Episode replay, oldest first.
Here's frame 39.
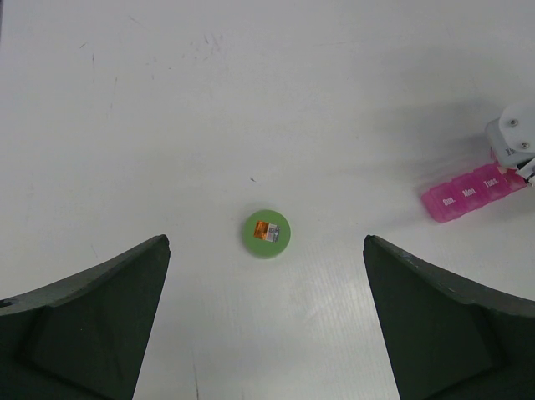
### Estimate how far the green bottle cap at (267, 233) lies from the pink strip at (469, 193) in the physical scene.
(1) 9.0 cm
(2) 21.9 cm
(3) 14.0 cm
2

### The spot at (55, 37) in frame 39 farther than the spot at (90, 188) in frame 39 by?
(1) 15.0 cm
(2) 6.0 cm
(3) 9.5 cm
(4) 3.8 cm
2

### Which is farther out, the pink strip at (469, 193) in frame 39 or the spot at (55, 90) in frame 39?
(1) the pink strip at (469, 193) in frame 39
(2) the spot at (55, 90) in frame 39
2

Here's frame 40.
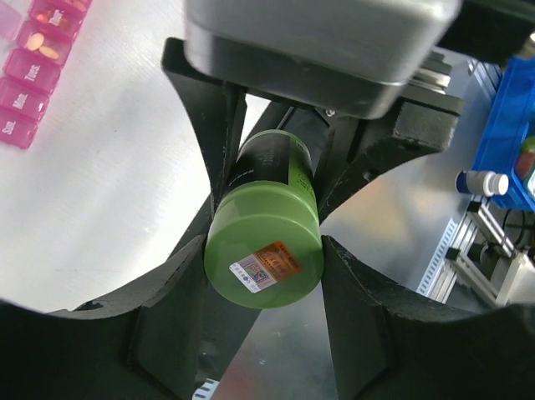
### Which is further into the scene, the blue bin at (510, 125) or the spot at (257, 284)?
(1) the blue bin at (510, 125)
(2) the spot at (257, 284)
1

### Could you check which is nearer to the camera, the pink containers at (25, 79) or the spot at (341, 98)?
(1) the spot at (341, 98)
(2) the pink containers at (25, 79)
1

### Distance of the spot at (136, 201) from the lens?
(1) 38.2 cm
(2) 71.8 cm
1

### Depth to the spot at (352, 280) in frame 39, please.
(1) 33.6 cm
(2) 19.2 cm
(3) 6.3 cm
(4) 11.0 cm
1

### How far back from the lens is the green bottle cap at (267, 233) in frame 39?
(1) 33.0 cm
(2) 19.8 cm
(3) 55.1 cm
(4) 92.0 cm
1

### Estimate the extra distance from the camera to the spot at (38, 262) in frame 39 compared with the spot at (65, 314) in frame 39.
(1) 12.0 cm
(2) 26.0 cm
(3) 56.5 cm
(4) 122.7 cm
2

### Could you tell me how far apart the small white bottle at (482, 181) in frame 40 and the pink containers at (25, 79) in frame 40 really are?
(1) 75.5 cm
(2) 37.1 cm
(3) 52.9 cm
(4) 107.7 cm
1

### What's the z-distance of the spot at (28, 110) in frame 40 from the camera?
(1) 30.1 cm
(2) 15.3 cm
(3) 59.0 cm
1

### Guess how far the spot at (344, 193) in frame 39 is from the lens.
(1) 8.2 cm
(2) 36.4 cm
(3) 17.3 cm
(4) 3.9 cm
2

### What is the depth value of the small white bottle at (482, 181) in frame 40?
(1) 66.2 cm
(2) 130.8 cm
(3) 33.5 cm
1

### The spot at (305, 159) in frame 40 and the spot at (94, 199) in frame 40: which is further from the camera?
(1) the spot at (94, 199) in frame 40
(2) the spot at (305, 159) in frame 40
1

